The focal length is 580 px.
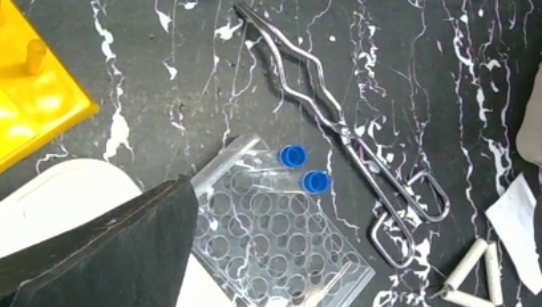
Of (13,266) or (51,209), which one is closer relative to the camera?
(13,266)

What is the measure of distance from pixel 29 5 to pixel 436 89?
11.87 inches

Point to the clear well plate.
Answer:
(275, 246)

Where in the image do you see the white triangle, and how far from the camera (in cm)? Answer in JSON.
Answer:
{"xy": [477, 279], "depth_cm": 48.0}

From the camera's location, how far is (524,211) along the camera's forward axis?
49.5 cm

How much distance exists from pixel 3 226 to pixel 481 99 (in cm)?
37.0

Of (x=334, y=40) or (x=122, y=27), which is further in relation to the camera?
(x=334, y=40)

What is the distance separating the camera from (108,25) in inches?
14.87

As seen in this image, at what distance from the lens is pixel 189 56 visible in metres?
0.395

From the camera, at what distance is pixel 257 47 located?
0.412m

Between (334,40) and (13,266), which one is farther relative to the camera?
(334,40)

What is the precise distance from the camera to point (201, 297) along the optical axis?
1.256 feet

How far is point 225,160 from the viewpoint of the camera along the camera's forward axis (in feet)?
1.233

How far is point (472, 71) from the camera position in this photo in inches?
19.02

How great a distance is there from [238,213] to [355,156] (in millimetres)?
102

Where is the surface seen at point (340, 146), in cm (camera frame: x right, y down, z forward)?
(5.4, -0.5, 43.5)

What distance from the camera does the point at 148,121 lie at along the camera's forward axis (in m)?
0.385

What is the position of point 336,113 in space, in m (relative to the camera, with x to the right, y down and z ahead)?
(0.051, -0.030, 0.434)

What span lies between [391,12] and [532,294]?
0.944ft
